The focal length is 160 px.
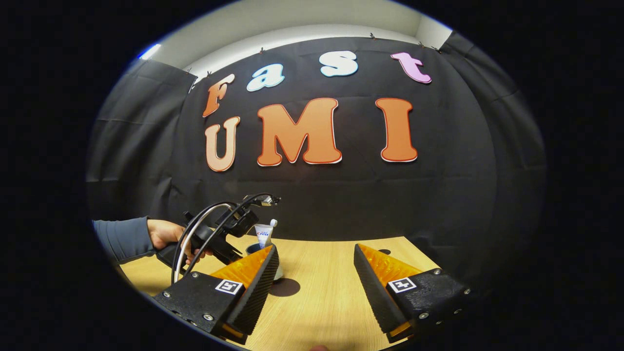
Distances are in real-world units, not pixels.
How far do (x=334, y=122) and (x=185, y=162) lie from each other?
943 millimetres

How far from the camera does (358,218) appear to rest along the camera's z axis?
56.3 centimetres

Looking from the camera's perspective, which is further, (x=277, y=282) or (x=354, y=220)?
(x=354, y=220)

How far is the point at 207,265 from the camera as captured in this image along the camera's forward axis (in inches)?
13.69

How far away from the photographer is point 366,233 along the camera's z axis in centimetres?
56.1

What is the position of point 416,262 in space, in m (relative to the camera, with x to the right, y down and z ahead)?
(0.314, 0.283, 0.332)

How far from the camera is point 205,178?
0.728m

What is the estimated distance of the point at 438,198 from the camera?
1.547ft

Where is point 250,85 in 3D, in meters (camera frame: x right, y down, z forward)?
(-0.335, -0.577, 0.632)

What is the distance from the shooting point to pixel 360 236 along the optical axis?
566 millimetres

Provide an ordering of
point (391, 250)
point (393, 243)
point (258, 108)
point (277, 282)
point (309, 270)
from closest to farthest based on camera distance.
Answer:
1. point (277, 282)
2. point (309, 270)
3. point (391, 250)
4. point (393, 243)
5. point (258, 108)

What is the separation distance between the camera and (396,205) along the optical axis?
524 millimetres

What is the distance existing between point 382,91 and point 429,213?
1.939 feet

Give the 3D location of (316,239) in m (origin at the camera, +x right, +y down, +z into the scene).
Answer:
(0.011, 0.277, 0.604)

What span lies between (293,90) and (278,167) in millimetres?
395

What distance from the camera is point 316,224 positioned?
59.9 cm

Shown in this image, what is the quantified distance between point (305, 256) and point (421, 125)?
69.8cm

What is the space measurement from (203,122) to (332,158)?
83.7cm

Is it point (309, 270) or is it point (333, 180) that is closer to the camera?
point (309, 270)

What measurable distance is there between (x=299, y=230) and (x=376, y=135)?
523 mm

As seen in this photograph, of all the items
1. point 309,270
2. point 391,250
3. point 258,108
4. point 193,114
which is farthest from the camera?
point 193,114

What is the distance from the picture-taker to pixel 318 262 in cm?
42.9
